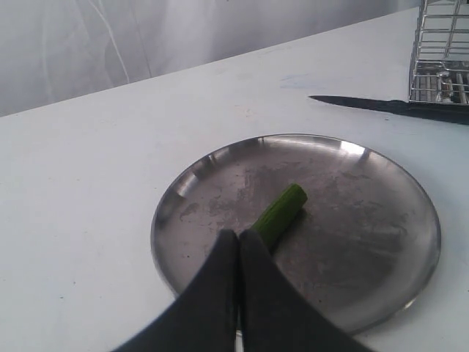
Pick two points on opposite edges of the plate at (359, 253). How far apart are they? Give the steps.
Physical span: about 24.8 cm
Edges: (164, 194), (438, 257)
Apparent span = sqrt((438 - 164)^2 + (257 - 194)^2) = 281 px
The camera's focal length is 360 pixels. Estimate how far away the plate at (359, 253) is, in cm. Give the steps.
Distance = focal length * physical span / apparent span = 360 * 24.8 / 281 = 31.8 cm
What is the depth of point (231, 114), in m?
0.537
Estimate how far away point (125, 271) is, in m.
0.312
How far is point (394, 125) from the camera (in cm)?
45.8
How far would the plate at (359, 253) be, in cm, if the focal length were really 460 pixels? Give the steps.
Distance = focal length * physical span / apparent span = 460 * 24.8 / 281 = 40.6 cm
